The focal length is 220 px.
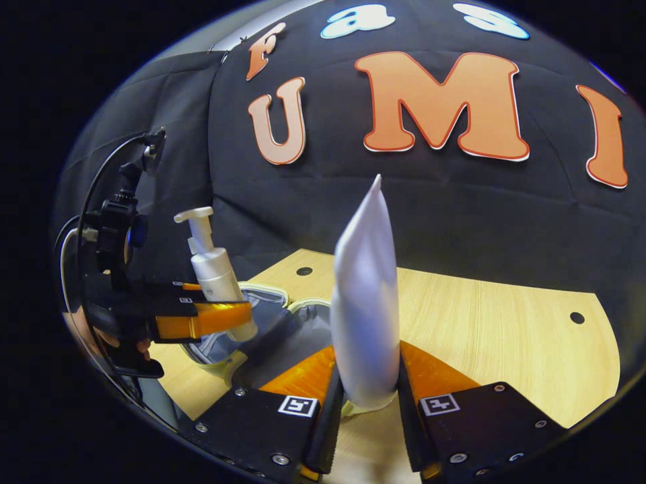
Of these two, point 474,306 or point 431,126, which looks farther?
point 474,306

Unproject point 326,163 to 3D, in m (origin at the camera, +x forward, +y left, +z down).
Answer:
(0.553, -0.003, -0.241)

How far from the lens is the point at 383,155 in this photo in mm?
448

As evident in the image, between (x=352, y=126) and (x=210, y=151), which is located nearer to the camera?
(x=352, y=126)

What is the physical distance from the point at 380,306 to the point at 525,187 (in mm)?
454

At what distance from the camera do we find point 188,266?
0.905 metres

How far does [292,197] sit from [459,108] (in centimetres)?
56.1

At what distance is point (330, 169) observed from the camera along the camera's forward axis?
1.826ft

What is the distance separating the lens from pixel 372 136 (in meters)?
0.434

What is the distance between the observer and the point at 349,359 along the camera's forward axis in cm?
9.1

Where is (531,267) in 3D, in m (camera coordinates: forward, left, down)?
(0.354, -0.521, 0.071)

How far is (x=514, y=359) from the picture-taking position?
0.229 meters

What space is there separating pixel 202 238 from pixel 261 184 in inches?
21.50

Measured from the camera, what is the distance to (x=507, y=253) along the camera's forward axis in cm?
38.7

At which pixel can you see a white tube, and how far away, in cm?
[367, 302], 9.2 cm

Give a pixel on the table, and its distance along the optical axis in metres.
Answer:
(505, 329), 0.309 metres

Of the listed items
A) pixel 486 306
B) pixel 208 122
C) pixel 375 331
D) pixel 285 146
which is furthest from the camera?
pixel 208 122

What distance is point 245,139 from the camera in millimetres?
671

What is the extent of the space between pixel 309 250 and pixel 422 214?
46.0 cm
